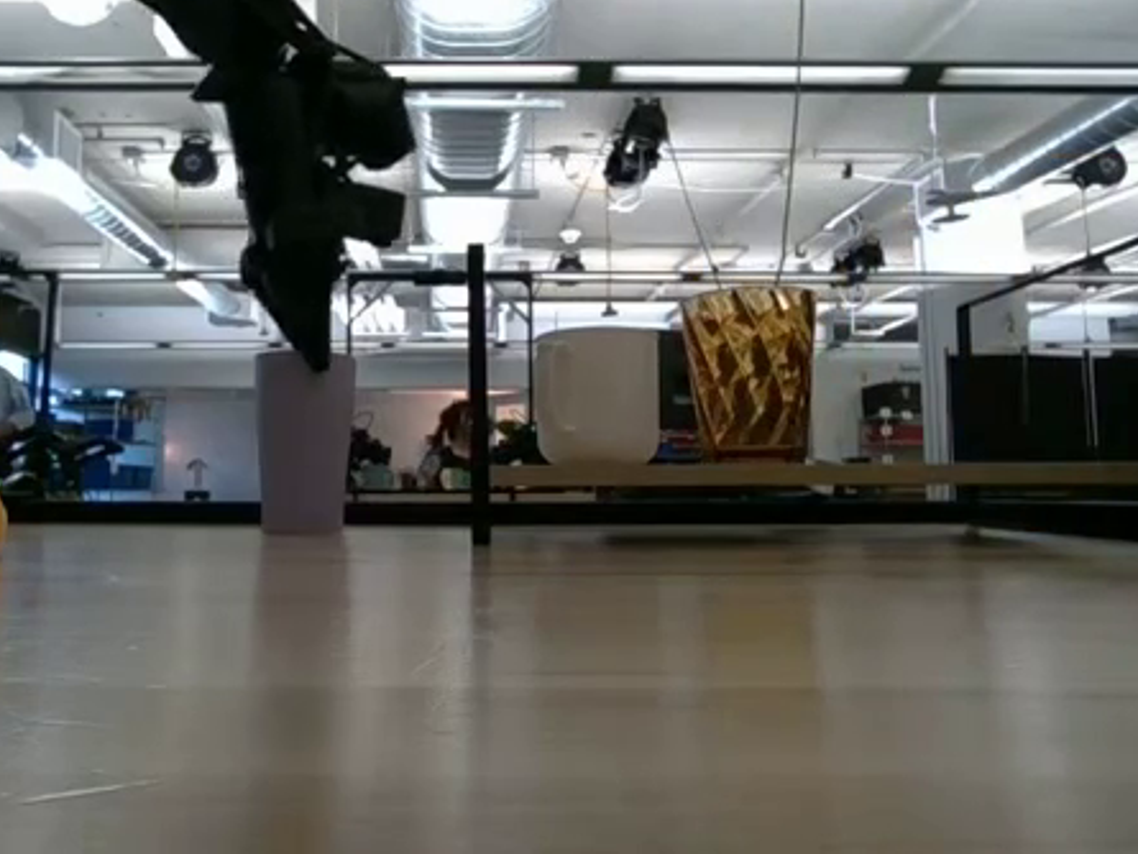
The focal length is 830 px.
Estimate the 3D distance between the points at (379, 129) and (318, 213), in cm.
14.3
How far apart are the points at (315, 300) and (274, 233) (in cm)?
8.4
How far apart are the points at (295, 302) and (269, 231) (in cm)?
7.5
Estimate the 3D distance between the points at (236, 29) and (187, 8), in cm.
3.5
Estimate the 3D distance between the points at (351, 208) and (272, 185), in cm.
8.5
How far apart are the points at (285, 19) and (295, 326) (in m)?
0.209
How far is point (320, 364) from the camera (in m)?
0.587
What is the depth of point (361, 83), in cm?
61.4
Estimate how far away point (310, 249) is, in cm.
55.6
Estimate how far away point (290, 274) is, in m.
0.555
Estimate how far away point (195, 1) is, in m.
0.550
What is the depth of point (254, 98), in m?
0.568
